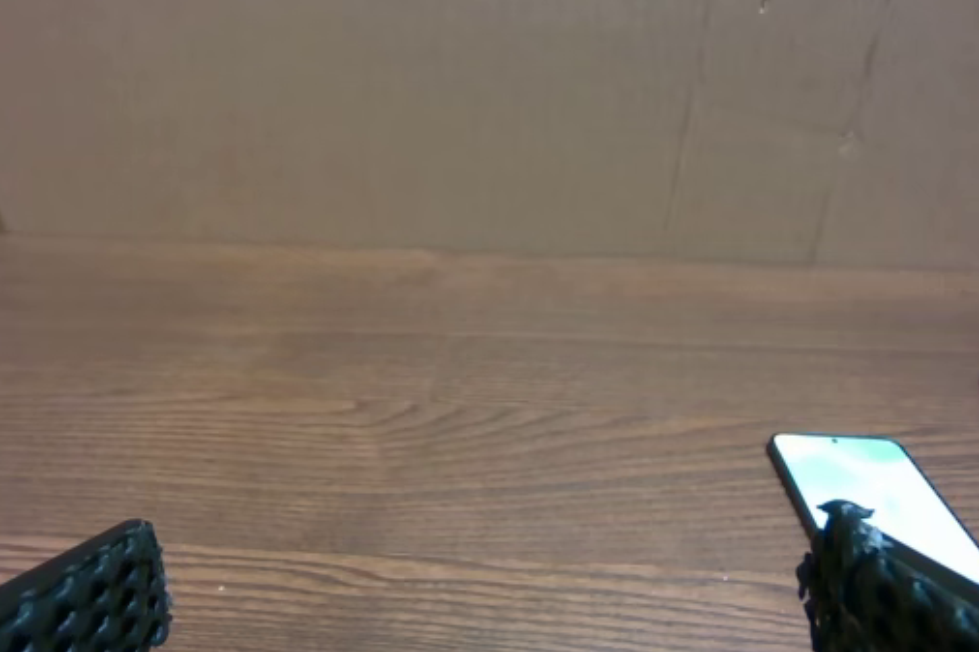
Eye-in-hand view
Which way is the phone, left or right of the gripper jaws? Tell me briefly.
For the phone, it's right.
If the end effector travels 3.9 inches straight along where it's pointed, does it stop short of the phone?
Yes
